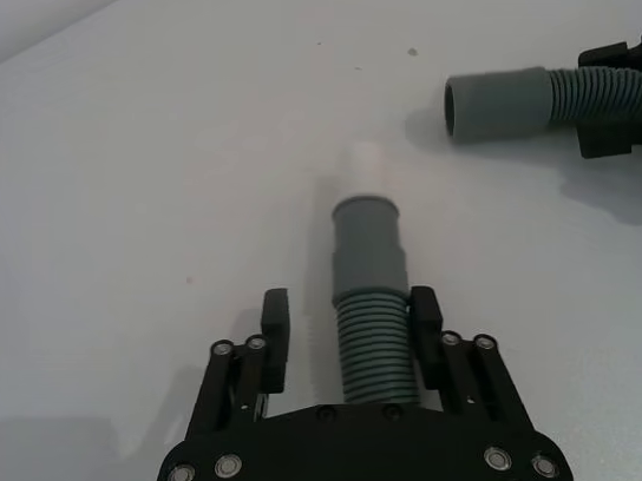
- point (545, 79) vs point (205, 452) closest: Point (205, 452).
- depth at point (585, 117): 19 centimeters.
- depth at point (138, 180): 25 centimeters.
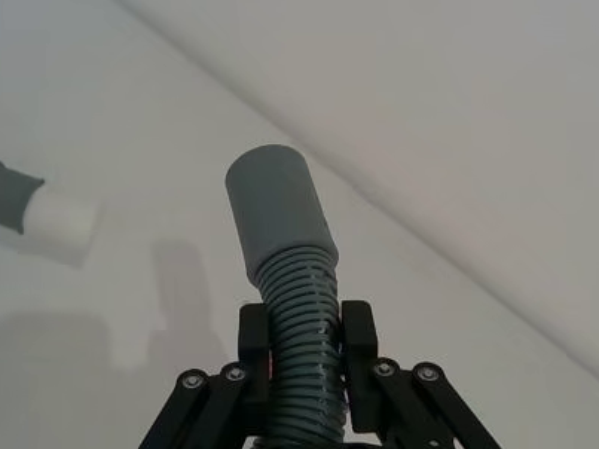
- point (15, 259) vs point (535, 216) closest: Point (15, 259).
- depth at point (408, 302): 46 centimeters.
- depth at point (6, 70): 45 centimeters.
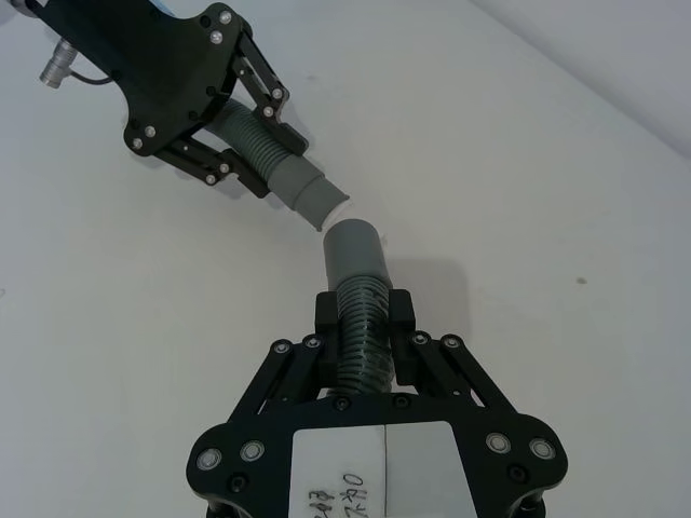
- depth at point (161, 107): 26 centimeters.
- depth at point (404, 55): 44 centimeters.
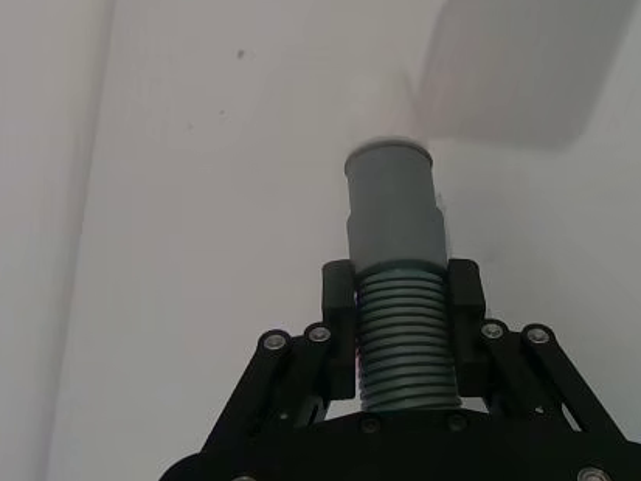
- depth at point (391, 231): 16 centimeters.
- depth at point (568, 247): 19 centimeters.
